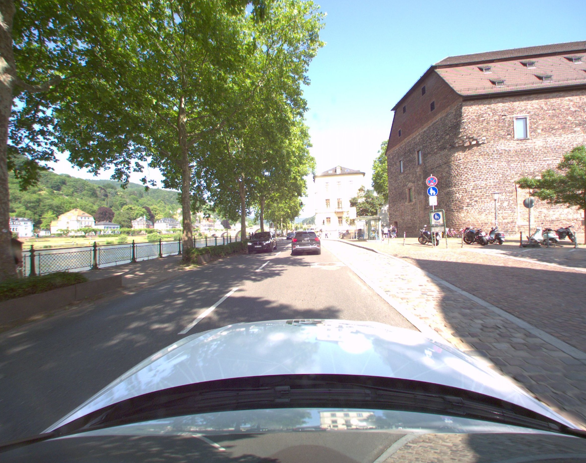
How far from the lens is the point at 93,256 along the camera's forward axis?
1150 centimetres

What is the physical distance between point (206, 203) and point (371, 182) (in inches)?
1978

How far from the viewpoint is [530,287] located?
5025 mm

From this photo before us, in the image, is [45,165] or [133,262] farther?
[133,262]

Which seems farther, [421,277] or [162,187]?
[162,187]

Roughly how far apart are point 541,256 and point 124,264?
65.0ft

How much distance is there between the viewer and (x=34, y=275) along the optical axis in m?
5.83

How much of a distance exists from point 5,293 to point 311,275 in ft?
22.8

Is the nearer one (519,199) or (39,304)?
(39,304)

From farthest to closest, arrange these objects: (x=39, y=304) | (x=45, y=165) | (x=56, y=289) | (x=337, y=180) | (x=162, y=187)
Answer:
(x=337, y=180), (x=162, y=187), (x=45, y=165), (x=56, y=289), (x=39, y=304)

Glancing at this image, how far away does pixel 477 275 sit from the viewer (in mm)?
6430

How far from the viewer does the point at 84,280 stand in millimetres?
6507

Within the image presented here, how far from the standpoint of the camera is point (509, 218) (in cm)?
2269

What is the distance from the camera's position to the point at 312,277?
7614 millimetres

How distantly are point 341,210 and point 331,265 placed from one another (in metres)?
44.4

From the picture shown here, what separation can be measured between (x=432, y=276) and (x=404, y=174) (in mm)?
32671

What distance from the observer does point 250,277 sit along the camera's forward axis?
326 inches

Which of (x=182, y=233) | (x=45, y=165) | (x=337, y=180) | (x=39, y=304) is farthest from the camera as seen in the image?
(x=337, y=180)

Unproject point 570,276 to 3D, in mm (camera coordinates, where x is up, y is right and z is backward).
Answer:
(-1129, 7055, -5832)

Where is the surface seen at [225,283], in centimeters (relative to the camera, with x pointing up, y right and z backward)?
(-159, -210, -757)

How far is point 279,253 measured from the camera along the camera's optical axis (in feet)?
56.1

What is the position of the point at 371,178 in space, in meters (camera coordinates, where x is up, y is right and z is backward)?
(13.71, 20.74, -62.18)

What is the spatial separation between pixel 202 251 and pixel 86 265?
4.91 metres
